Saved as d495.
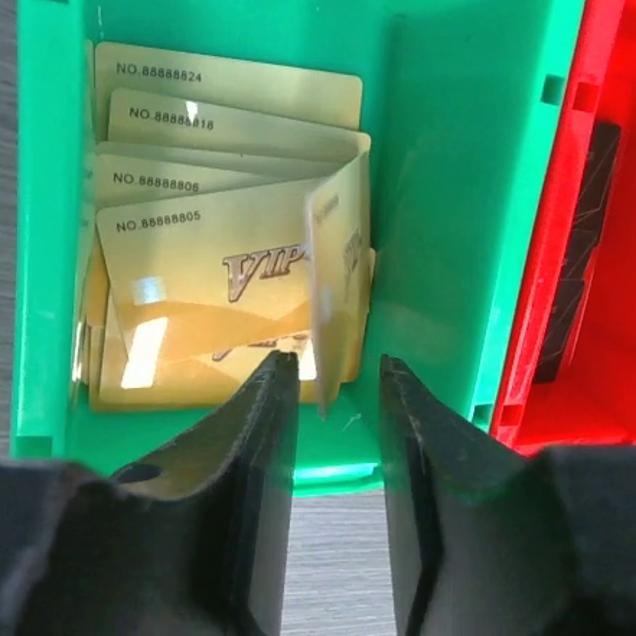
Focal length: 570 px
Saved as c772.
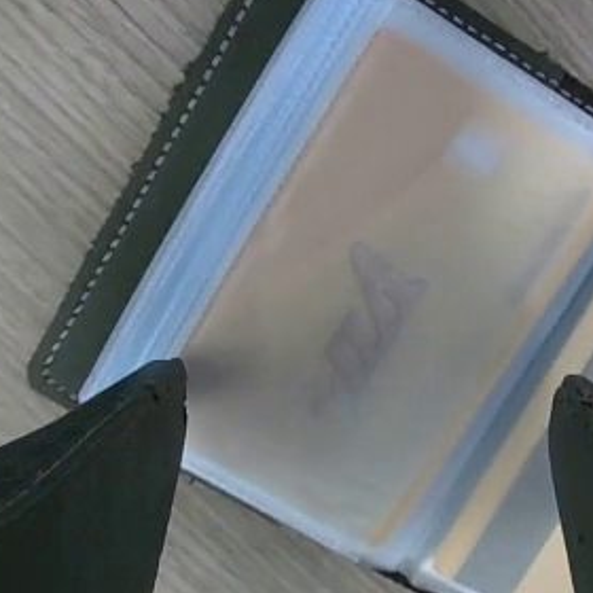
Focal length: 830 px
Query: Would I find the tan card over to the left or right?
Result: right
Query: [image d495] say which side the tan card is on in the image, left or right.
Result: left
